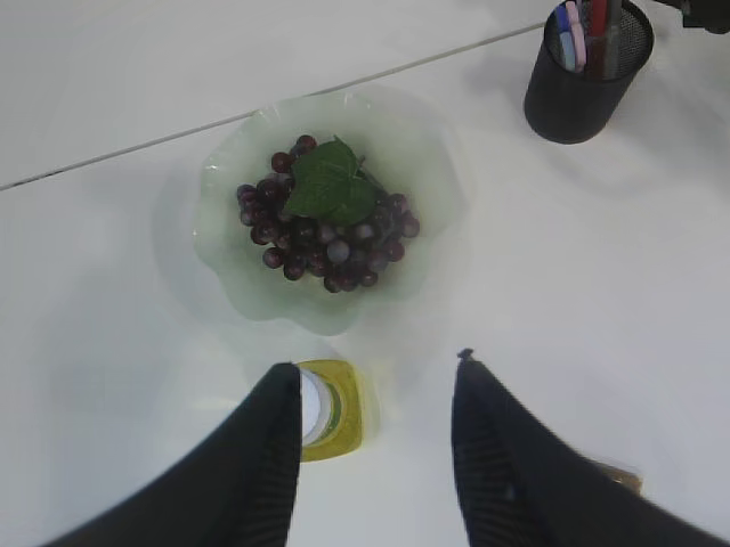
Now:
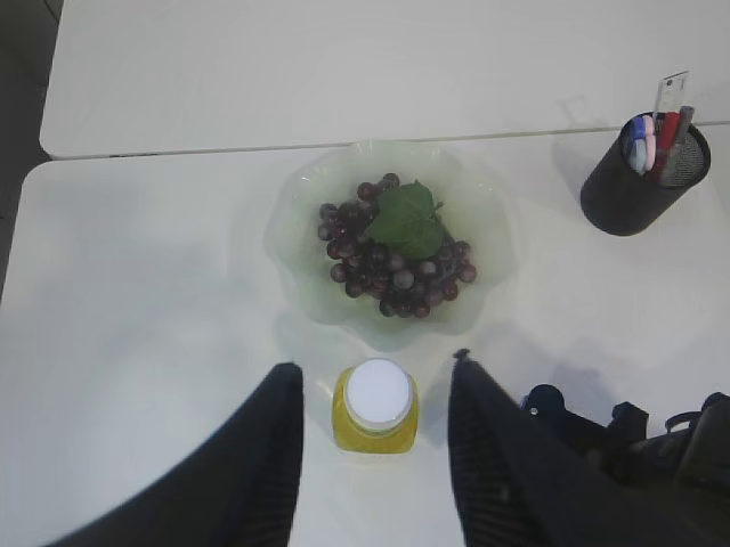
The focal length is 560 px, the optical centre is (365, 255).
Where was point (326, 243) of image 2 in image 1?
[250, 229]
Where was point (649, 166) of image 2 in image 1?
[582, 61]
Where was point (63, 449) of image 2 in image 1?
[30, 505]
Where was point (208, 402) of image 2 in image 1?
[166, 426]
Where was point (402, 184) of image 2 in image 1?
[318, 144]
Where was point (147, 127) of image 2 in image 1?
[43, 143]
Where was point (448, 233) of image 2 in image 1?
[381, 187]
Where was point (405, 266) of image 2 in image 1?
[337, 236]
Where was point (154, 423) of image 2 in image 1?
[115, 459]
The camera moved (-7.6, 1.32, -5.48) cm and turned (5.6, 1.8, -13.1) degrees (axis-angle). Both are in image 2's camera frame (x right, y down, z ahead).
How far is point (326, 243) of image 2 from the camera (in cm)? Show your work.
In image 1: (250, 229)
Lens distortion: small
Corrected for the turn = (250, 229) rotated by (-5.6, -1.8, 13.1) degrees = (235, 256)
Parallax in x = 235 - 326 = -91 px
Pixels from centre = 235 - 365 = -130 px
Depth = (focal length * move right - pixels from centre * move ahead) / parallax = (560 * (-7.6) - (-130) * (-5.48)) / (-91) = (-4256 - 712.4) / (-91) = -4968.4 / (-91) = 54.6 cm
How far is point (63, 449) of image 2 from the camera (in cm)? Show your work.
In image 1: (30, 505)
Lens distortion: small
Corrected for the turn = (30, 505) rotated by (-5.6, -1.8, 13.1) degrees = (-68, 488)
Parallax in x = -68 - 63 = -131 px
Pixels from centre = -68 - 365 = -433 px
Depth = (focal length * move right - pixels from centre * move ahead) / parallax = (560 * (-7.6) - (-433) * (-5.48)) / (-131) = (-4256 - 2372.84) / (-131) = -6628.84 / (-131) = 50.6 cm
